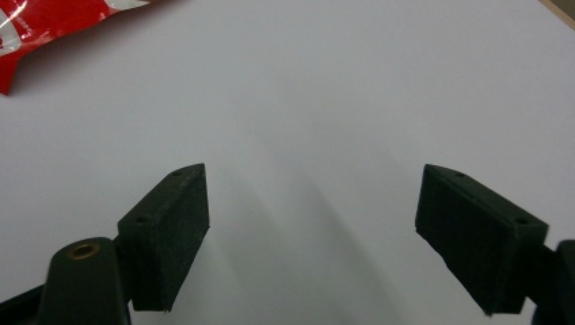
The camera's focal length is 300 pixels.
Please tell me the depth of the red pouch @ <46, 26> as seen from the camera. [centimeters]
about 13.1 cm
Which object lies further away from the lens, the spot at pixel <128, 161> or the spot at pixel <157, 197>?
the spot at pixel <128, 161>
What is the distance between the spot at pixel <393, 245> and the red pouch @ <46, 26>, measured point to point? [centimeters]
about 18.6 cm
